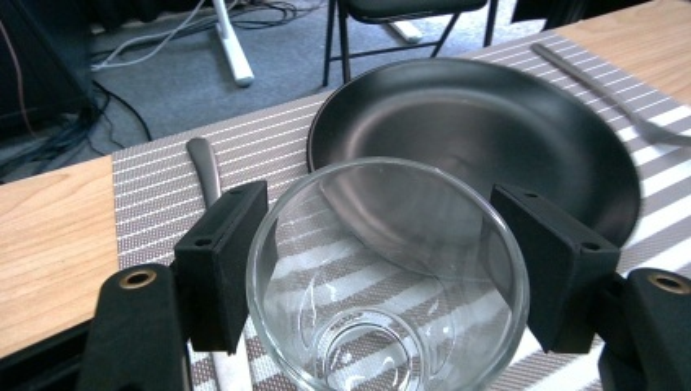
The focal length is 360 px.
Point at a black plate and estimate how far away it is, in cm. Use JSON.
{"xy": [463, 116], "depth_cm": 28.1}
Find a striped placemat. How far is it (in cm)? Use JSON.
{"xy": [258, 140], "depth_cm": 28.3}
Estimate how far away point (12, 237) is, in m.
0.232
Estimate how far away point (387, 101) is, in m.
0.285
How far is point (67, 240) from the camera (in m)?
0.228
